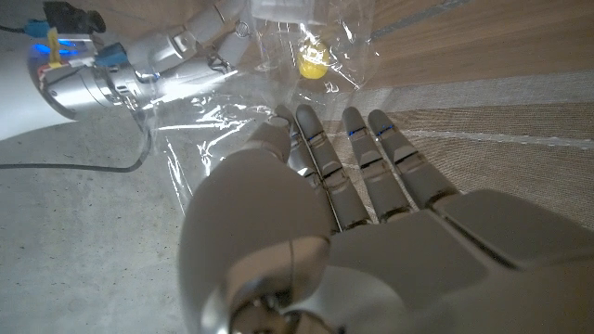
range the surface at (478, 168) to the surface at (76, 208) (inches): 41.0
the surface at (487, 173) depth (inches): 14.6
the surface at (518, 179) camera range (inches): 13.2
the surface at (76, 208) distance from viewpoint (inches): 24.6
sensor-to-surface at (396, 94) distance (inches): 22.1
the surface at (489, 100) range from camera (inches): 14.9
